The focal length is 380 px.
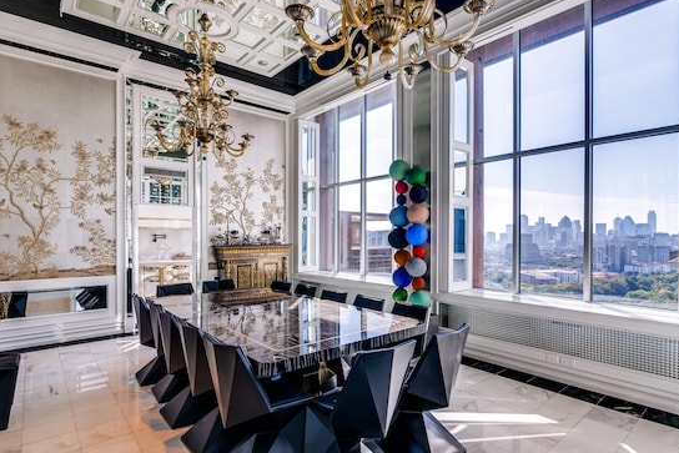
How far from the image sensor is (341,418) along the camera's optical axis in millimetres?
1995

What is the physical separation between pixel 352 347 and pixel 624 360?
260 cm

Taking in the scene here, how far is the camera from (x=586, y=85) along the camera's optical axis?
13.3 ft

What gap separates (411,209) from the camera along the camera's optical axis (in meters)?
4.83

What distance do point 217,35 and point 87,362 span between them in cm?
446

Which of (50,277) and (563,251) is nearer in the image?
(563,251)

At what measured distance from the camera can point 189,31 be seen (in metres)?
4.71

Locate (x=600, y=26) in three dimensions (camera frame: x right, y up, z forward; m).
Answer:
(2.79, 2.12, 4.01)

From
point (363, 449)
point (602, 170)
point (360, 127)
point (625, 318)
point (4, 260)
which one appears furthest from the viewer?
point (360, 127)

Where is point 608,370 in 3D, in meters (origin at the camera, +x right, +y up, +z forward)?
(2.45, -1.31, 3.30)

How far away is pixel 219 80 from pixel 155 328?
2.80 meters

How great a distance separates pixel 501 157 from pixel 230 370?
4160mm

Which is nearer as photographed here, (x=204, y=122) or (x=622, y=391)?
(x=622, y=391)

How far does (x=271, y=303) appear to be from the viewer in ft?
12.8

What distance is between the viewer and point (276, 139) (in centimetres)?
760

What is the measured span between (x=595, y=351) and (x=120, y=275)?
6.05 meters

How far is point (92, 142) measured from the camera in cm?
561

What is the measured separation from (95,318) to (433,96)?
5.54m

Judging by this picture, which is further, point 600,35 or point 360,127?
point 360,127

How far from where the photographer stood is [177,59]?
6.06 metres

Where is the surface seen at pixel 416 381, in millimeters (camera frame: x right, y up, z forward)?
(468, -939, 2254)

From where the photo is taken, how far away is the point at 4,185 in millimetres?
4999

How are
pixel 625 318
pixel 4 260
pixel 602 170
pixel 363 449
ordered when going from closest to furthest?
1. pixel 363 449
2. pixel 625 318
3. pixel 602 170
4. pixel 4 260
